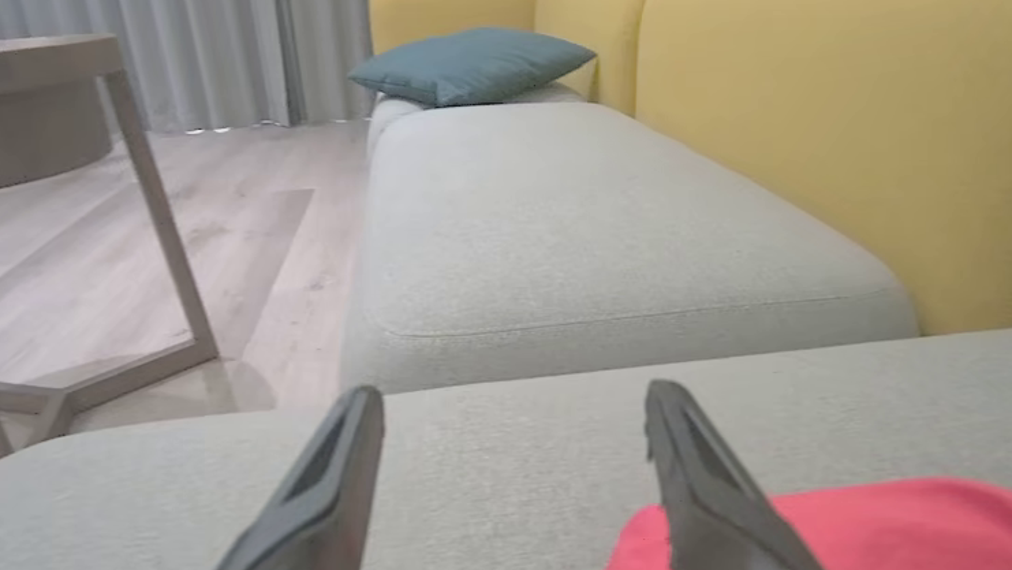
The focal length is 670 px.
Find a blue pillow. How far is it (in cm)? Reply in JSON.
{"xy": [477, 66], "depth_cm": 158.9}
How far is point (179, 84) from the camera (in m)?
3.387
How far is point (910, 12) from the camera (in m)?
0.683
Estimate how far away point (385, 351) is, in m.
0.598
